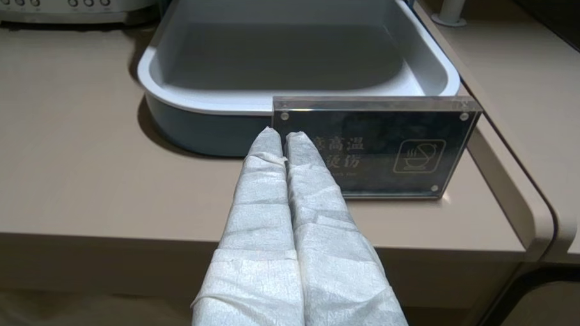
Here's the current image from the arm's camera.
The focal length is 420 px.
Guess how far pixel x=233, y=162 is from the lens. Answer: Roughly 38.5 cm from the viewpoint.
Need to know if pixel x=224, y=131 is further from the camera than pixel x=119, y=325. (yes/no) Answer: No
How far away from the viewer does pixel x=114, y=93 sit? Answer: 46.2 cm, roughly.
